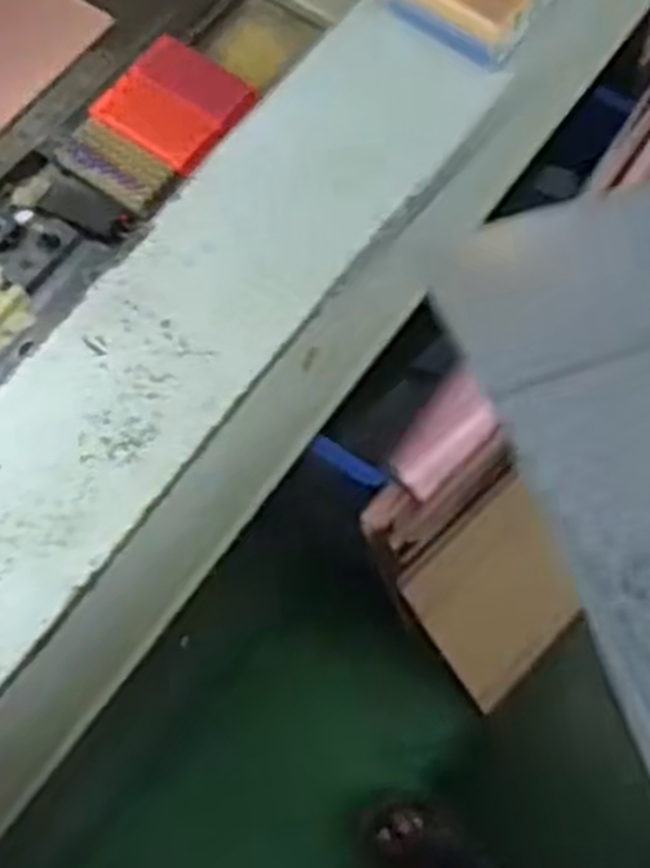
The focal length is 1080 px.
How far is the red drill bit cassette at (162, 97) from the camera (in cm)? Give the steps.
Edges: (215, 61), (133, 147)
Real size ≈ 10.9 cm
Size in the image = √((215 − 133)² + (147 − 61)²) = 119 px
Depth = focal length × real size / size in the image = 1080 × 10.9 / 119 = 98.9 cm
